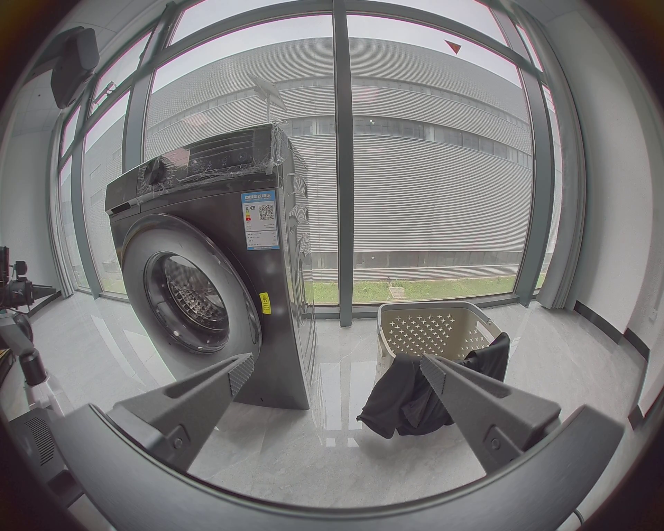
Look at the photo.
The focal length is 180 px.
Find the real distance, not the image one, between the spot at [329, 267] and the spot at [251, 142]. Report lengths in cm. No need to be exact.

approximately 81 cm

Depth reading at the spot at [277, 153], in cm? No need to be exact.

approximately 28 cm

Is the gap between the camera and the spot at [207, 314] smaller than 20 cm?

no

